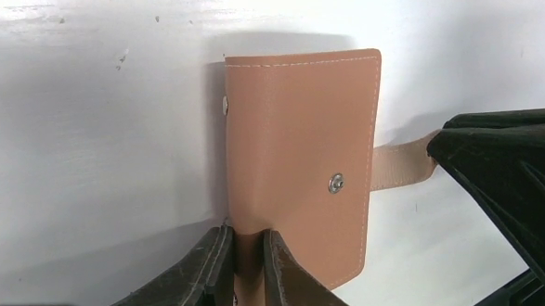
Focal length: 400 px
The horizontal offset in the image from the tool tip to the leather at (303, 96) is 0.019 m to the right.
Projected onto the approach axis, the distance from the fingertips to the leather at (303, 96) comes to 0.031 m.
